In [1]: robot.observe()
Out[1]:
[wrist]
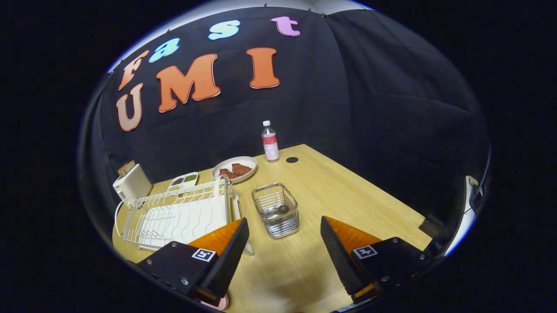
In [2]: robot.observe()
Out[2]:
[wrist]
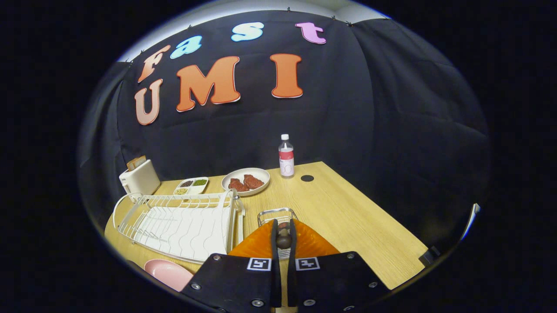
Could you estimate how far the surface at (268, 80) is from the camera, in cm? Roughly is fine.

55

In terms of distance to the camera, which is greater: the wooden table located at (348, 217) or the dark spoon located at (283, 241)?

wooden table

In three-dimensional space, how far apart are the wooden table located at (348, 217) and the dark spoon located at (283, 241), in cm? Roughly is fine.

29

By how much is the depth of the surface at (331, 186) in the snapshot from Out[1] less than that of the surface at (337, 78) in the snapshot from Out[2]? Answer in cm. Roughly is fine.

18

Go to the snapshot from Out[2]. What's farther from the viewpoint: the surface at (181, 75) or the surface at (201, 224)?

surface at (181, 75)

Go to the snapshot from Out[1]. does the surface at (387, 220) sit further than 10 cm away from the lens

Yes.

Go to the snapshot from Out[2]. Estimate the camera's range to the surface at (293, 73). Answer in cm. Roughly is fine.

55

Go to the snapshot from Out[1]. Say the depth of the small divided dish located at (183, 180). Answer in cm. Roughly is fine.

50

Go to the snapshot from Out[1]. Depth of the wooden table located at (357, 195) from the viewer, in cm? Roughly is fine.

33

